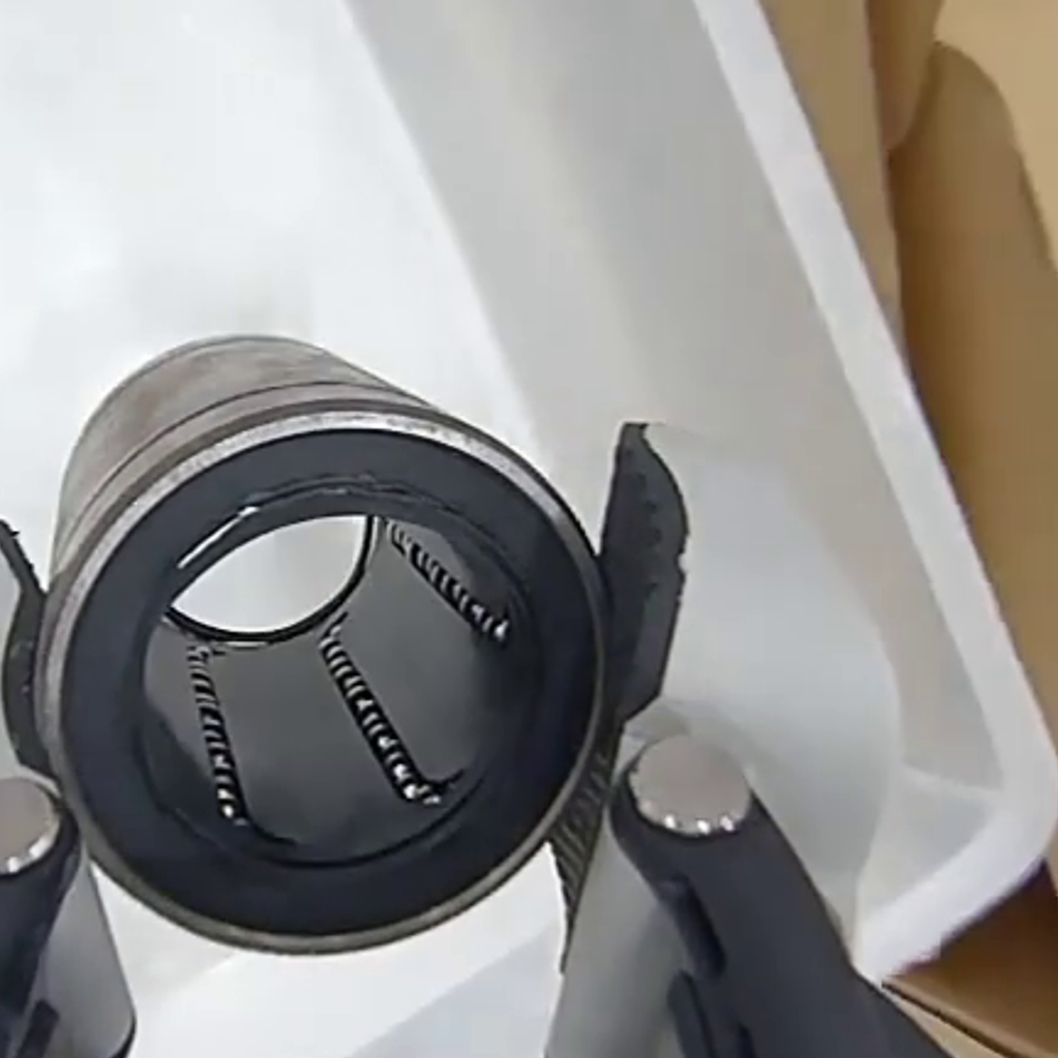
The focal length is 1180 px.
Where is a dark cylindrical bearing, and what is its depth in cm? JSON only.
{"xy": [344, 767], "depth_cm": 10.6}
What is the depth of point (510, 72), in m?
0.224
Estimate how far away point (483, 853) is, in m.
0.098
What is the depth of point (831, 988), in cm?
7.1
